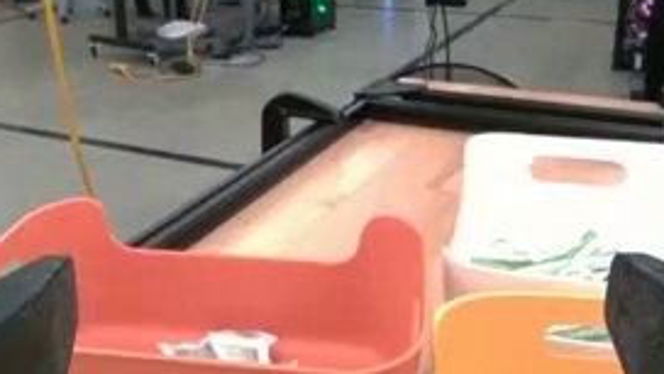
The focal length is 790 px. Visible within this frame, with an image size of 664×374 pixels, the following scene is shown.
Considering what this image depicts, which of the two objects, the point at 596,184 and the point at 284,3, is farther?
the point at 284,3

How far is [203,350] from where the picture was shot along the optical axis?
1.318 ft

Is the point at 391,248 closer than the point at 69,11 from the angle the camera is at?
Yes

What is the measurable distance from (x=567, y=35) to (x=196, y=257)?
3.876 m

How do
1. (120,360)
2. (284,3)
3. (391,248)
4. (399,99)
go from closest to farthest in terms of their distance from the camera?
(120,360)
(391,248)
(399,99)
(284,3)

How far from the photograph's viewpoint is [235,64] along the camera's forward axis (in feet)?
11.977

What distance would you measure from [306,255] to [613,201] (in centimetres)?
20.1

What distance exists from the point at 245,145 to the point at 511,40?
178.6 cm

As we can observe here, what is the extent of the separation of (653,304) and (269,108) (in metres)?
0.677

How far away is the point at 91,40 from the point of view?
12.186 ft

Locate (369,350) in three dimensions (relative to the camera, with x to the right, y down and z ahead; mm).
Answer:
(19, 86, 425)

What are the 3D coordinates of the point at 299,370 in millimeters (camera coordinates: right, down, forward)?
(-13, 65, 285)

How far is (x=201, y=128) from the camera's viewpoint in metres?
2.853

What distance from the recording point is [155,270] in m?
0.426

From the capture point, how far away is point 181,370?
28.8 centimetres

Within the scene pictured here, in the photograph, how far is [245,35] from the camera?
146.36 inches

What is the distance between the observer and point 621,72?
3.422 metres

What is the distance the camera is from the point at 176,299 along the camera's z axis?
0.428m

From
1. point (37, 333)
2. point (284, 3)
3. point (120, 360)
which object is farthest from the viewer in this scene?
point (284, 3)

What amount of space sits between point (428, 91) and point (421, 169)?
0.184 meters

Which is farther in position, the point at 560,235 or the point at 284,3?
the point at 284,3

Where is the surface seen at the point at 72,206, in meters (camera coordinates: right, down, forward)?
(-0.136, 0.010, 0.402)

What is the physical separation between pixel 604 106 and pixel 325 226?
1.261 ft
